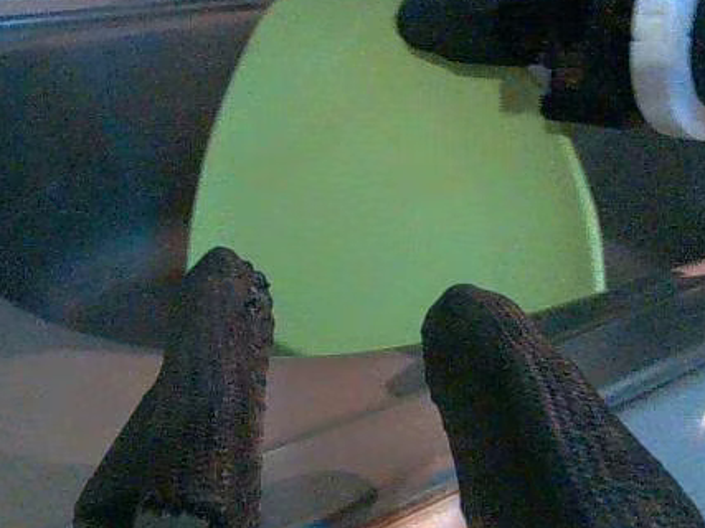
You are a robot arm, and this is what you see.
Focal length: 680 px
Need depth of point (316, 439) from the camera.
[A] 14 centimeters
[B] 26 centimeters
A
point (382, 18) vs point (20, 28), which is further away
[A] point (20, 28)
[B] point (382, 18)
A
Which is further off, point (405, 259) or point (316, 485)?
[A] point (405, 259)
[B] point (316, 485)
A
